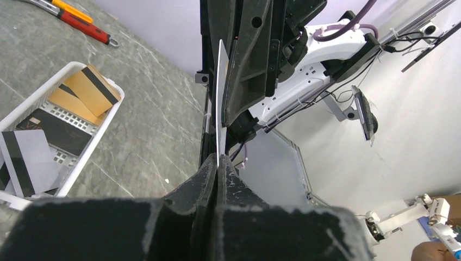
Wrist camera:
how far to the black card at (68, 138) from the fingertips Around 32.8 cm, I'd say.
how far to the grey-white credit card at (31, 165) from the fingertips Around 29.3 cm, I'd say.
